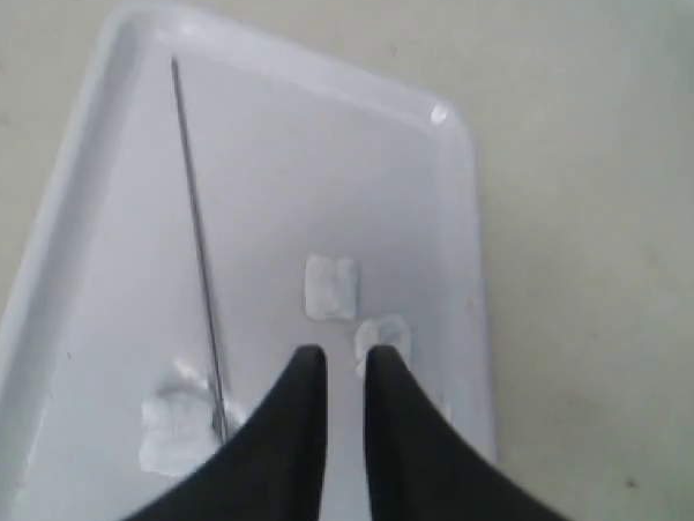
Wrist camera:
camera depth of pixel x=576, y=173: 14.2 inches
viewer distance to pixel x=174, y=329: 8.6 inches
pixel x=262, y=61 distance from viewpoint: 11.3 inches
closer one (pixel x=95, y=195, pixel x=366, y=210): pixel x=95, y=195
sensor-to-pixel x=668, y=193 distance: 15.5 inches
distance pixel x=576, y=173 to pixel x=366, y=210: 6.4 inches
